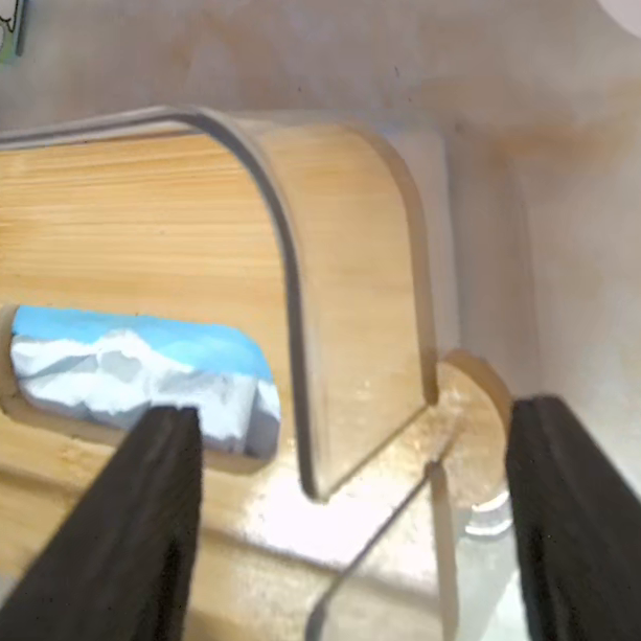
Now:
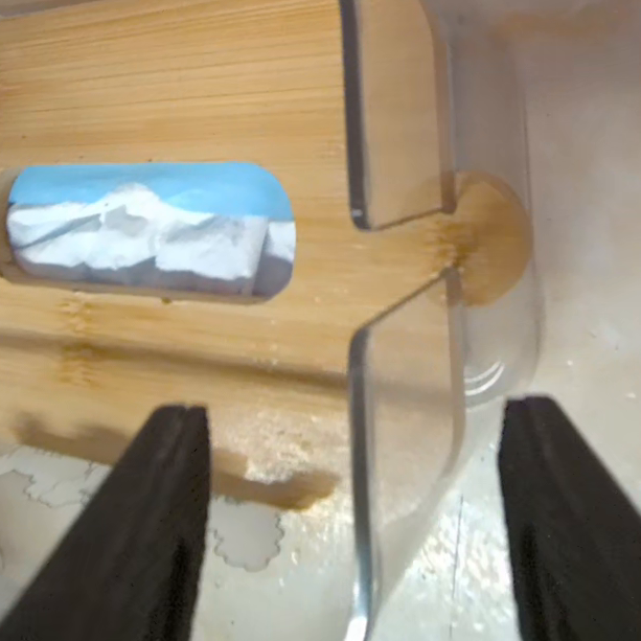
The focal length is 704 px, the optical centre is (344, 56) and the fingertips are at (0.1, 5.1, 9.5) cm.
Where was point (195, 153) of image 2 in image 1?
[179, 310]
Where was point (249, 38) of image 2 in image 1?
[225, 197]
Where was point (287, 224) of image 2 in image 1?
[272, 389]
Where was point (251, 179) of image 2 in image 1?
[235, 341]
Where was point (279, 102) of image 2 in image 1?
[256, 268]
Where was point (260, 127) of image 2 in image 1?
[240, 291]
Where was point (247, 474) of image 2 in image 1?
out of view
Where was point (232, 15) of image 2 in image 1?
[208, 172]
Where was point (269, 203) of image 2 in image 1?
[255, 364]
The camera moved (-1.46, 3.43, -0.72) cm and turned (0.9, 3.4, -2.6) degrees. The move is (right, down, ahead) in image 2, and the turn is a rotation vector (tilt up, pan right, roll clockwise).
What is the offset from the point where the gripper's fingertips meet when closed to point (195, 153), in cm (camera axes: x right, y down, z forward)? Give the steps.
In image 1: (179, 310)
Lens distortion: small
Corrected for the turn = (179, 310) rotated by (-0.9, -3.4, 2.6) degrees = (121, 318)
Disparity in y = 318 - 153 = 165 px
Pixels from centre = 318 - 56 = 262 px
Depth = (focal length × move down - pixels from centre × move ahead) / disparity = (704 × 3.43 - 262 × (-0.72)) / 165 = (2414.72 - (-188.64)) / 165 = 2603.36 / 165 = 15.8 cm
Right of the camera ≈ -3.4 cm
Down from the camera ≈ 2.0 cm
From the fingertips = (right, down, depth) - fingertips = (-3.4, 2.0, 15.8) - (0.1, 5.1, 9.5) = (-3.5, -3.1, 6.3) cm
Is that point where the fingertips would close? no
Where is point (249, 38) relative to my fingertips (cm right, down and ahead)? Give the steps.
In image 1: (225, 197)
Lens distortion: small
Corrected for the turn = (225, 197) rotated by (-0.9, -3.4, 2.6) degrees = (174, 204)
Disparity in y = 204 - 38 = 166 px
Pixels from centre = 204 - 56 = 148 px
Depth = (focal length × move down - pixels from centre × move ahead) / disparity = (704 × 3.43 - 148 × (-0.72)) / 166 = (2414.72 - (-106.56)) / 166 = 2521.28 / 166 = 15.2 cm
Right of the camera = (x - centre x) × depth / focal length = (249 - 344) × 15.2 / 704 = -2.1 cm
Down from the camera = (y - centre y) × depth / focal length = (38 - 56) × 15.2 / 704 = -0.4 cm
From the fingertips = (right, down, depth) - fingertips = (-2.1, -0.4, 15.2) - (0.1, 5.1, 9.5) = (-2.2, -5.5, 5.7) cm
Is that point where the fingertips would close? no
